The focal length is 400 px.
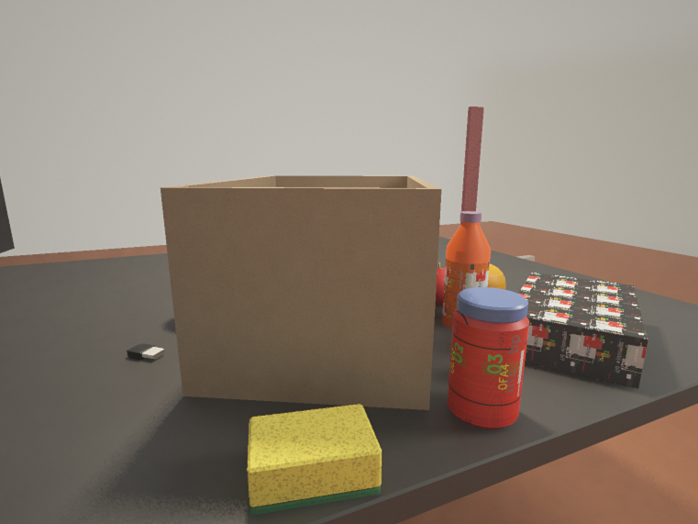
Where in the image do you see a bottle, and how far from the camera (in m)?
(465, 262), 0.577 m

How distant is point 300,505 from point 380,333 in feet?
0.529

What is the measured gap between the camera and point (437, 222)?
0.362m

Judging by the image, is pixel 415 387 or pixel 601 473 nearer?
pixel 415 387

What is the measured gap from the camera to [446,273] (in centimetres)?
60.8

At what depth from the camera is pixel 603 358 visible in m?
0.458

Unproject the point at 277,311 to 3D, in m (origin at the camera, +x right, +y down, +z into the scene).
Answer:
(-0.070, 0.049, 0.396)

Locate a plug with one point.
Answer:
[145, 351]

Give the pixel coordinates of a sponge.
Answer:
(312, 458)

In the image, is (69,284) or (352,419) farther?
(69,284)

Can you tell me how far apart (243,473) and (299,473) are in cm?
6.8

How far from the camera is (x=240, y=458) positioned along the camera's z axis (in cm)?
33.9

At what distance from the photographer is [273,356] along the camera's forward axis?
408mm

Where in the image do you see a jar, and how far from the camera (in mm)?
(487, 356), 356 mm

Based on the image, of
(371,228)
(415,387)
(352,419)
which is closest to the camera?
(352,419)

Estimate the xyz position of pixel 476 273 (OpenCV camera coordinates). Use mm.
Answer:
(183, 16, 578)

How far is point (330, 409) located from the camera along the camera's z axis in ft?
1.123

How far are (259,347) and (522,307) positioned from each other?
25.3 cm

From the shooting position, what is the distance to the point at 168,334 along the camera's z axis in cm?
58.4

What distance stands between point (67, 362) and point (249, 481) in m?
0.362

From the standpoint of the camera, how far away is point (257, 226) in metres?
0.378
